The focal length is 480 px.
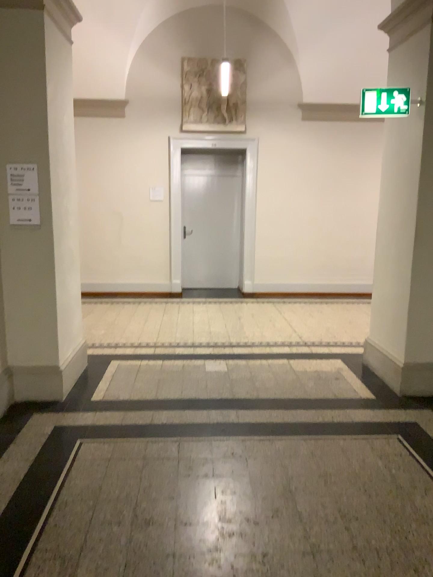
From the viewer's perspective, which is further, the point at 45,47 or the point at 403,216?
the point at 403,216

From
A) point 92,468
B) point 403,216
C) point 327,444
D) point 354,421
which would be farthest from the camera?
point 403,216

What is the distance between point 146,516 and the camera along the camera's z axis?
2.30 metres

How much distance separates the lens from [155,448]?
2918mm

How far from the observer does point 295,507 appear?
2375 mm

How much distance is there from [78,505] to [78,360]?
205 cm

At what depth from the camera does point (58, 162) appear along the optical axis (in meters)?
3.46

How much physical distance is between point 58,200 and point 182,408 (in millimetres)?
1759

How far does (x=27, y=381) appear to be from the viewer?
362 centimetres

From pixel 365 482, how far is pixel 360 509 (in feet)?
0.82

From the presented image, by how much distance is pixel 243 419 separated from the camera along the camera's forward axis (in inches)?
129

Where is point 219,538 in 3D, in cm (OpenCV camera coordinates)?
(1, 115, 215)

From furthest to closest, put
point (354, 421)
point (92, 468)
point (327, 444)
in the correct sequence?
point (354, 421)
point (327, 444)
point (92, 468)

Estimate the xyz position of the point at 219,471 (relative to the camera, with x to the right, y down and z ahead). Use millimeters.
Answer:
(18, 1053, 2676)

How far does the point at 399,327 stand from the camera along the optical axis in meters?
3.88

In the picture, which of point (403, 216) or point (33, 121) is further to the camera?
point (403, 216)

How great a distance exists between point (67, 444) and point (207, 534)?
46.4 inches

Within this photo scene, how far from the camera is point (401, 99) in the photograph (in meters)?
3.61

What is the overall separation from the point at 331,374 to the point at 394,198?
5.18ft

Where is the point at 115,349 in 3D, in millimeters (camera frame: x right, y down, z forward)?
(-1000, 668, 4773)

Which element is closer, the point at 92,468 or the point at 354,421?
the point at 92,468

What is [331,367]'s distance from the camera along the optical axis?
14.2 feet

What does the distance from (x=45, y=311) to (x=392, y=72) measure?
3.29 m
